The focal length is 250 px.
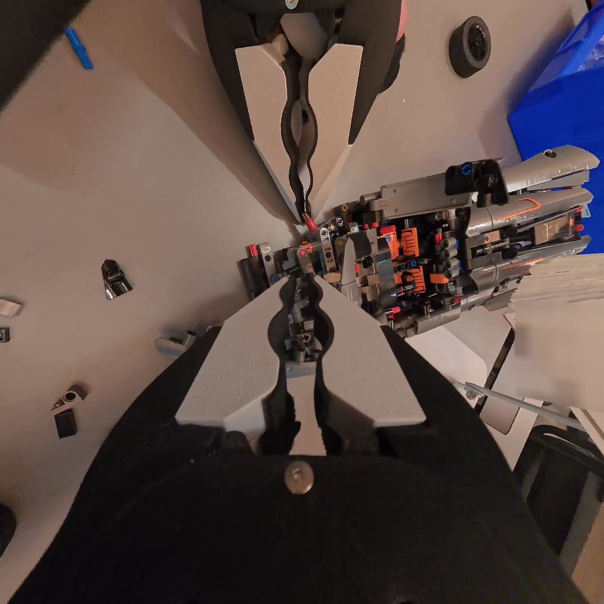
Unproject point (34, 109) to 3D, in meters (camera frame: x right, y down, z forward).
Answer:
(-0.142, -0.102, 0.135)

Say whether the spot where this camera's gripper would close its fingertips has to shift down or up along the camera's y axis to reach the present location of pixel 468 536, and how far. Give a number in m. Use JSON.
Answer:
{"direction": "down", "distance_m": 0.054}

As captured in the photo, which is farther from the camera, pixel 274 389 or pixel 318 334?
pixel 318 334

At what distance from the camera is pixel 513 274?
20.5 cm

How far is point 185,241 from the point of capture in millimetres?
173

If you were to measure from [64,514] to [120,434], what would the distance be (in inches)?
7.25

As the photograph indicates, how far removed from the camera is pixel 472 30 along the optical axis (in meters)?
0.236

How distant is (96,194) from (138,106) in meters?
0.059

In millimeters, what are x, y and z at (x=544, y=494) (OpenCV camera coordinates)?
(826, 655, 863)

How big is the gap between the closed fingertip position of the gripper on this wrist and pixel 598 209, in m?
0.391

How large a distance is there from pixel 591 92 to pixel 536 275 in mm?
208

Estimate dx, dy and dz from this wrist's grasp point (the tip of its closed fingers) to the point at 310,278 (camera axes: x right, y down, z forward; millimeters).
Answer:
(4, 3, -24)

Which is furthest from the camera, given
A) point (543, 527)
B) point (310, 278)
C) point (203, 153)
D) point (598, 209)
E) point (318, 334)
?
point (543, 527)

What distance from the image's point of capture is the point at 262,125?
148 mm

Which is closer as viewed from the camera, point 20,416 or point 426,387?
point 426,387

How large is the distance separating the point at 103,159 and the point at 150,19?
0.288 ft

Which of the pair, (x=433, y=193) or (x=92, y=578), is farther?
(x=433, y=193)

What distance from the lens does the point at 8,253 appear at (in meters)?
0.138

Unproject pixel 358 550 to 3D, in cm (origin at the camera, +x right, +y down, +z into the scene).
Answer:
(0.9, 4.0, 4.1)

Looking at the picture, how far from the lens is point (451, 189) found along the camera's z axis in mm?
144

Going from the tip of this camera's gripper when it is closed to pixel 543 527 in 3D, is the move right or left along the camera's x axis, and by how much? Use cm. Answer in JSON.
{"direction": "right", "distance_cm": 79.7}

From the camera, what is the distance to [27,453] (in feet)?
0.498

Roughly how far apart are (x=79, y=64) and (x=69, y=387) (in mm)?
185

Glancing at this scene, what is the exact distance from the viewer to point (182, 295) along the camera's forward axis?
0.580 ft

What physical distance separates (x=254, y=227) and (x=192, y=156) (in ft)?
0.195

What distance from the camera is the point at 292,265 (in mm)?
185

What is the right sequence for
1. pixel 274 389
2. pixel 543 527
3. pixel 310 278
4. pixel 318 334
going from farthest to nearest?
pixel 543 527 > pixel 310 278 > pixel 318 334 > pixel 274 389
